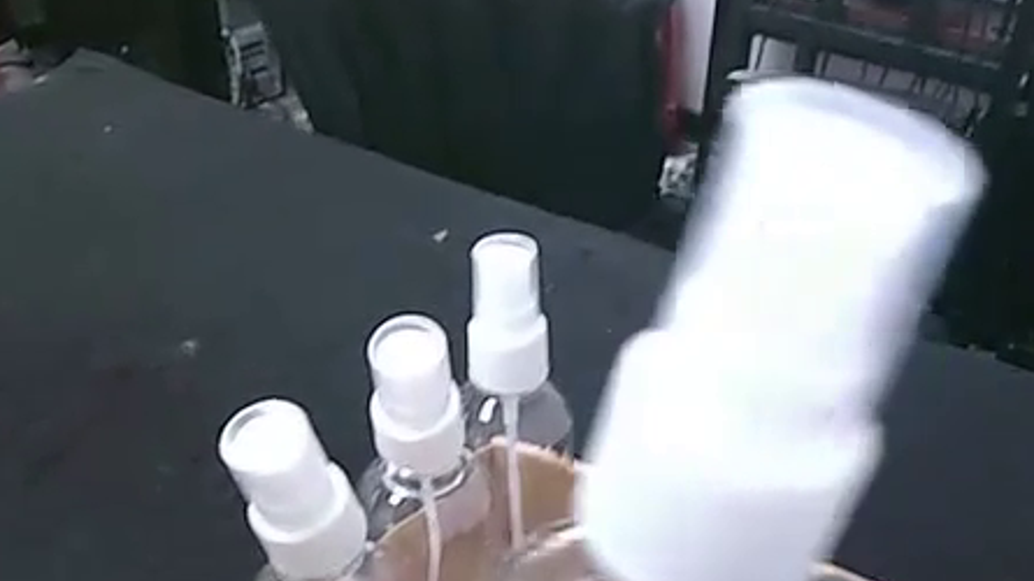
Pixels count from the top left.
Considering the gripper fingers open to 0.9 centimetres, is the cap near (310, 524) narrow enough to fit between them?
No.
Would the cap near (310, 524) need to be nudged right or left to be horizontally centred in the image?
right
